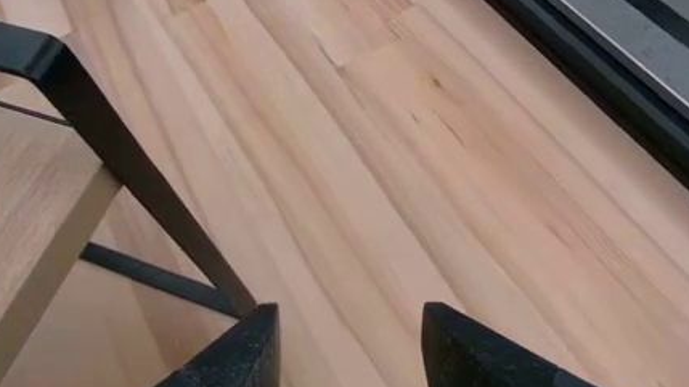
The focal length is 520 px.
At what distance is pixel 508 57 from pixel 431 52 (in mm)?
47

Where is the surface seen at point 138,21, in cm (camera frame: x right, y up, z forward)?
(-15.0, 12.5, 38.0)

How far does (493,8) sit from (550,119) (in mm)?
94

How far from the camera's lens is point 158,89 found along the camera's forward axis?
343 millimetres

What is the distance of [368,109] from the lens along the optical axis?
32.2cm

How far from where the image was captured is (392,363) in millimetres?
243

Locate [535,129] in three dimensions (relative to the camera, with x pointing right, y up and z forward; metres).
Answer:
(0.108, 0.036, 0.307)

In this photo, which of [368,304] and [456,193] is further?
[456,193]

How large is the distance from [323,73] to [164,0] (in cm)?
14.6

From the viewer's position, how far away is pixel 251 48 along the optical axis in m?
0.356

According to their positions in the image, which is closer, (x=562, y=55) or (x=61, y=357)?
(x=61, y=357)

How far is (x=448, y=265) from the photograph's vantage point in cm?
26.7

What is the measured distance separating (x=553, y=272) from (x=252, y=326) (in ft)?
0.688

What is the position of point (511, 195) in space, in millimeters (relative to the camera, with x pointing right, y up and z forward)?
(89, -1, 287)

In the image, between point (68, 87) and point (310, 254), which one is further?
point (310, 254)

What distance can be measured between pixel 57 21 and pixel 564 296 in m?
0.391

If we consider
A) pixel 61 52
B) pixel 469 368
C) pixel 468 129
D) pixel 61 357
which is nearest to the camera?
pixel 469 368

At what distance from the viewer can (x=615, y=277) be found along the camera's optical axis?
26.0 cm

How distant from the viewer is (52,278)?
122mm

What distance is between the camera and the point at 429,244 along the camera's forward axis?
274 millimetres

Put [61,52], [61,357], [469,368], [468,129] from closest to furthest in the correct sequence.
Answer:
[469,368] → [61,52] → [61,357] → [468,129]

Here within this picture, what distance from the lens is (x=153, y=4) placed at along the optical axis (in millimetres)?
388

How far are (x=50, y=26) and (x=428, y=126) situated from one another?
291 mm
